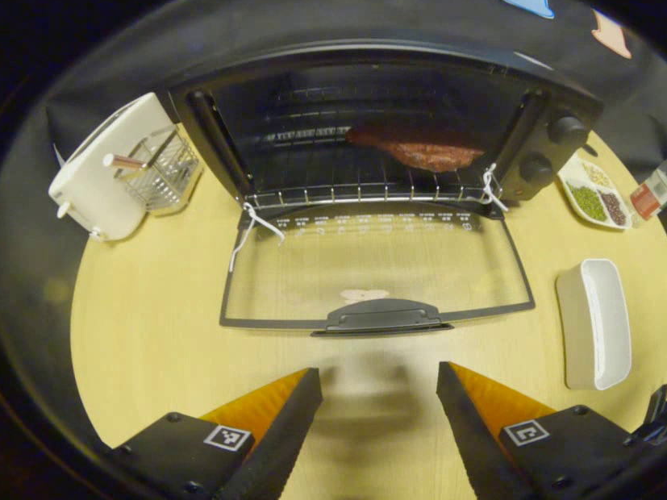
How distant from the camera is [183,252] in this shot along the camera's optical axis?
11.86 inches

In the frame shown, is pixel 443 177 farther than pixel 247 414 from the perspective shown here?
Yes

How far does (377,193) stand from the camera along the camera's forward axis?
25.5 centimetres

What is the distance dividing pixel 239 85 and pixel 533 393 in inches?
15.63

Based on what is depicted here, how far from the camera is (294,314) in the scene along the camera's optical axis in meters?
0.23

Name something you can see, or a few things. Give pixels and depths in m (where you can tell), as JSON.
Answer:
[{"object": "table", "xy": [146, 327]}, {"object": "electric oven", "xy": [386, 138]}, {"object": "bottle", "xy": [662, 184]}, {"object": "oven door", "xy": [377, 275], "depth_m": 0.244}]

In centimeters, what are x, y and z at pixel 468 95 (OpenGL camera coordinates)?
(9.6, 13.7, -14.3)

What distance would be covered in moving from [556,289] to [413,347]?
0.607ft

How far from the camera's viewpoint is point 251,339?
0.23 meters

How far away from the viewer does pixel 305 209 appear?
0.889 feet

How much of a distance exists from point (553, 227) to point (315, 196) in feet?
1.01

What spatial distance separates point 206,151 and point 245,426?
22.0cm

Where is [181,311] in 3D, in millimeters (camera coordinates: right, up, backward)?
(-181, -77, -256)

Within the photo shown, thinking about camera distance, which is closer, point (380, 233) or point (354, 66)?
point (354, 66)

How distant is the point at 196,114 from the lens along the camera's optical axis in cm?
15.3

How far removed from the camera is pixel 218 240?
0.979 ft

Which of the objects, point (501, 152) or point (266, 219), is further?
point (266, 219)

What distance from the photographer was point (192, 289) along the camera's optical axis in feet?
0.88
